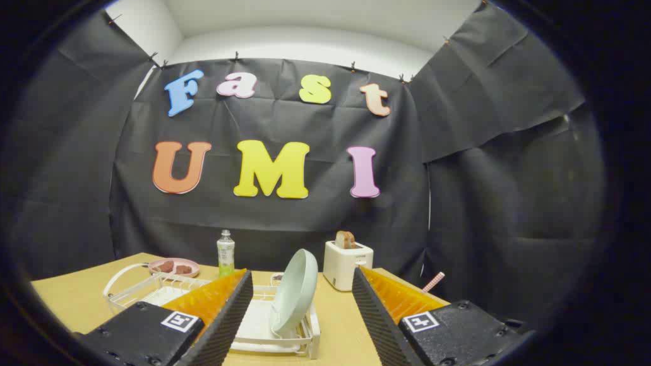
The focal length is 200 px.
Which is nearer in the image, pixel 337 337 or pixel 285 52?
pixel 337 337

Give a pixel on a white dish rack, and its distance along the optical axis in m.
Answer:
(276,336), 0.273 m

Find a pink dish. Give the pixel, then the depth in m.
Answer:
(174, 267), 0.524 m

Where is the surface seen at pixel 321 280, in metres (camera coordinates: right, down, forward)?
(-0.009, 0.392, 0.641)

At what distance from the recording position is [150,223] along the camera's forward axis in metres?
0.666

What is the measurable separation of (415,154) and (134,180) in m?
1.557

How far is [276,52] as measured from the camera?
3.621 ft

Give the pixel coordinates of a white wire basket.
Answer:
(149, 288)

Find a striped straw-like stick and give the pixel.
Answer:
[433,281]

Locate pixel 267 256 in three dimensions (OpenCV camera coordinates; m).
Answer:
(-0.257, 0.380, 0.837)

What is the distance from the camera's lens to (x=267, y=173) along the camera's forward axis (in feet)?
3.009

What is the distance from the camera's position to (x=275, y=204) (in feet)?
2.959

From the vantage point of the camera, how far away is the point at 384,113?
3.870ft

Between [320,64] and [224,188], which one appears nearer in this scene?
[224,188]

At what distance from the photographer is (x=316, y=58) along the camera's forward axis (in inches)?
46.49

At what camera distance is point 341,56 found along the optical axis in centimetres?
124.8

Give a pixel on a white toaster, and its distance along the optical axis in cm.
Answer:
(346, 263), 58.8 cm

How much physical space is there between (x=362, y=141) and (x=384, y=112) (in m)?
0.307

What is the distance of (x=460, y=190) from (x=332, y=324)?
89.2 centimetres

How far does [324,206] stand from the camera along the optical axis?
965 mm

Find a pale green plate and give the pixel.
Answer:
[295, 298]

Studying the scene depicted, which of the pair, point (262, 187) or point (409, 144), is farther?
point (409, 144)

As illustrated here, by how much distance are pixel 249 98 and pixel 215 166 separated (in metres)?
0.470
